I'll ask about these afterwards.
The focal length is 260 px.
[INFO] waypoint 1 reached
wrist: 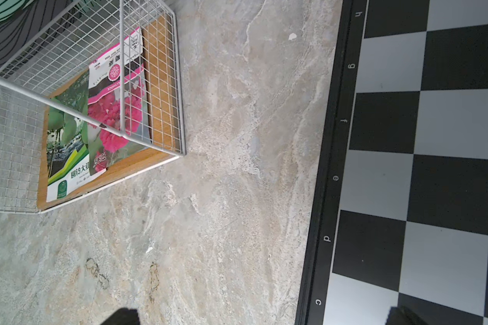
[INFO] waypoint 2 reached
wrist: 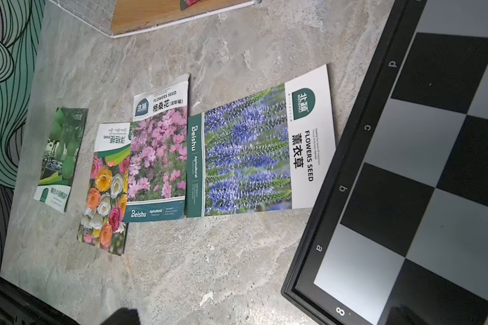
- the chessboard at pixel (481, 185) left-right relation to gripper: right
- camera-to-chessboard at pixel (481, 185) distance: 0.13 metres
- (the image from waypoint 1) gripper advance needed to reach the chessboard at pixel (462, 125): 0.09 metres
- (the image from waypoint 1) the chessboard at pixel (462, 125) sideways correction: right: 0.12 metres
